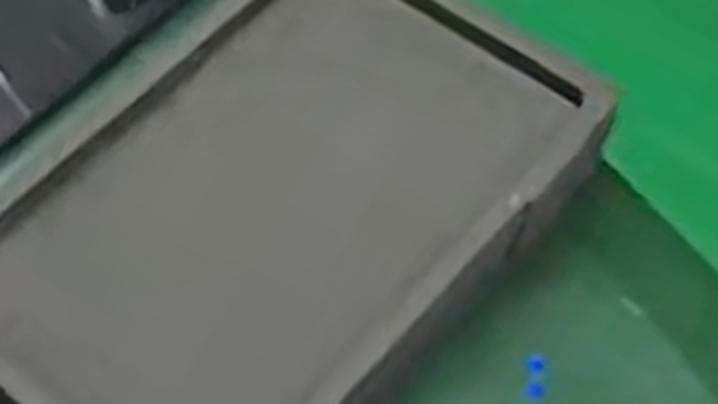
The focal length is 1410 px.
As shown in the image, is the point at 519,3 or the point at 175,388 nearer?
the point at 175,388

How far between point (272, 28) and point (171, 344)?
152mm

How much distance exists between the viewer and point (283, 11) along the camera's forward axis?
589 millimetres

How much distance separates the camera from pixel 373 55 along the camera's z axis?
1.884 ft

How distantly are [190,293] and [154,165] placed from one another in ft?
0.197

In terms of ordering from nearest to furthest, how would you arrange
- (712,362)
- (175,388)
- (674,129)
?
(175,388)
(712,362)
(674,129)

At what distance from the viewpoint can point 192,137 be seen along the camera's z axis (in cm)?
55.0

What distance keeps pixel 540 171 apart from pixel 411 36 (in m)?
0.084

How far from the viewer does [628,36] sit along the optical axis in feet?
2.228

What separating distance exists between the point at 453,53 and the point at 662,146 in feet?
0.460

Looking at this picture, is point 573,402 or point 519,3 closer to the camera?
point 573,402

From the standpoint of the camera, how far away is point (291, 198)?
53.4 centimetres

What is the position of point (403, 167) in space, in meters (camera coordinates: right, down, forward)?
(0.017, -0.013, 0.542)

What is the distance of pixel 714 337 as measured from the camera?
0.553 m

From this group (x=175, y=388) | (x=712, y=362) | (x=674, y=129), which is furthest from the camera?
(x=674, y=129)

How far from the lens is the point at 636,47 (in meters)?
0.677

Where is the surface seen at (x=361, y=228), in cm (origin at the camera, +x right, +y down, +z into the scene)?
(0.1, 1.0, 52.5)

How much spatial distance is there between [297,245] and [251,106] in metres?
0.070

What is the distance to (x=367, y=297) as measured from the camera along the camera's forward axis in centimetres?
50.4

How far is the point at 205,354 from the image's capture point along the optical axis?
0.494 metres

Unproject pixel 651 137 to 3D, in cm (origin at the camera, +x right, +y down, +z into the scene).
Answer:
(13.4, -2.9, 66.6)

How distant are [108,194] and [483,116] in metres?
0.147
